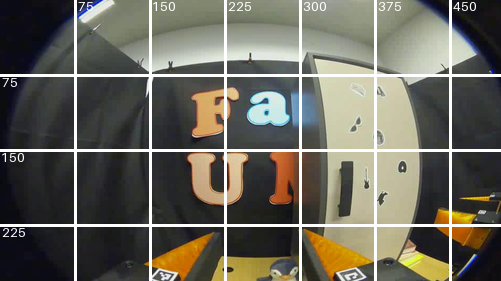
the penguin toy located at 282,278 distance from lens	36.2 cm.
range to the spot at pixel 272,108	95.0 cm.
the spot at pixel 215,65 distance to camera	105.2 cm.
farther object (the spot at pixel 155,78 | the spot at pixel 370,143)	The spot at pixel 155,78.
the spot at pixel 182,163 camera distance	88.2 cm.
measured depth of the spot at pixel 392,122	35.6 cm.
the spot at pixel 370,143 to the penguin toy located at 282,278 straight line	54.1 cm.
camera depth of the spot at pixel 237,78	102.1 cm.
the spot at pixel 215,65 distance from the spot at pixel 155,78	42.3 cm.
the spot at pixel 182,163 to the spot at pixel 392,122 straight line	96.1 cm.
